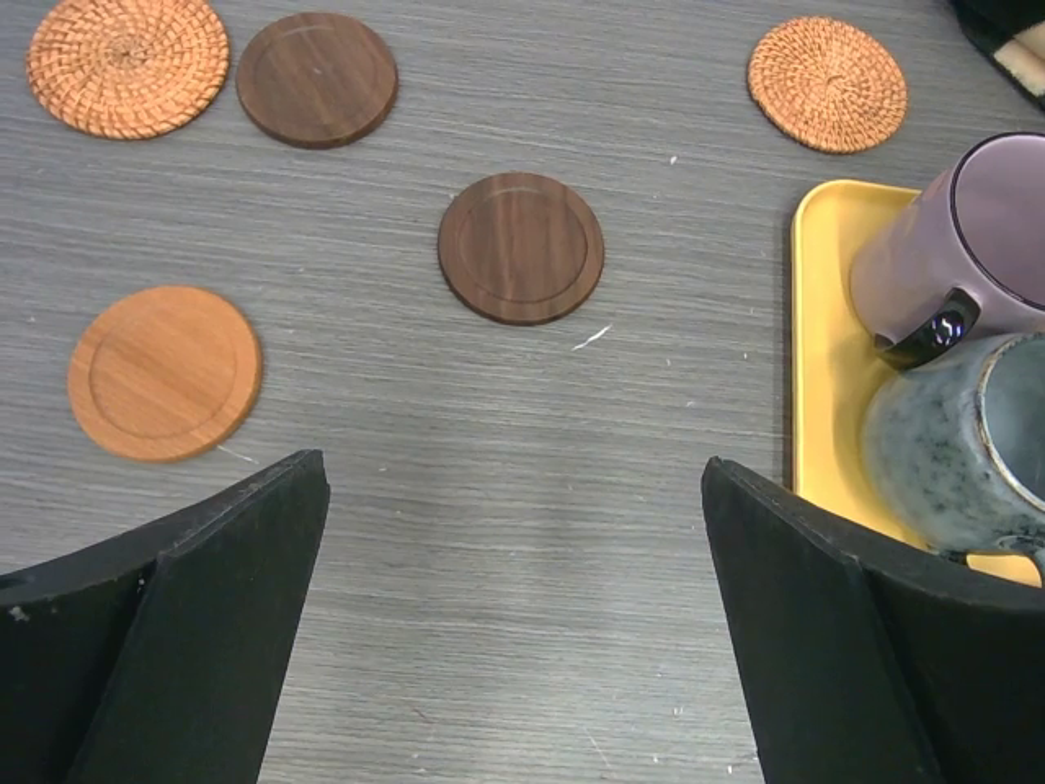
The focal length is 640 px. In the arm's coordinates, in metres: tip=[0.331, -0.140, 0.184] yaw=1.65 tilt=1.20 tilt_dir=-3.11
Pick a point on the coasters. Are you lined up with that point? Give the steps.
Coasters: at (520, 247)
Where the gripper would land if lowered straight down: (478, 536)
Error right in the image ≈ 0.018 m
Error up in the image ≈ 0.150 m
Image right, in the arm's axes = (cos(yaw), sin(yaw)) = (cos(1.65), sin(1.65)) = (-0.079, 0.997)
Image up, in the arm's axes = (-sin(yaw), cos(yaw)) = (-0.997, -0.079)
Move = error right * image right + error up * image up = 0.018 * (-0.079, 0.997) + 0.150 * (-0.997, -0.079) = (-0.151, 0.006) m
Goal = tip + move = (0.331, -0.140) + (-0.151, 0.006) = (0.180, -0.134) m
Length of the move = sqrt((-0.151)^2 + 0.006^2) = 0.151 m
Lined up (within 0.02 m)? 0.151 >= 0.02, so no
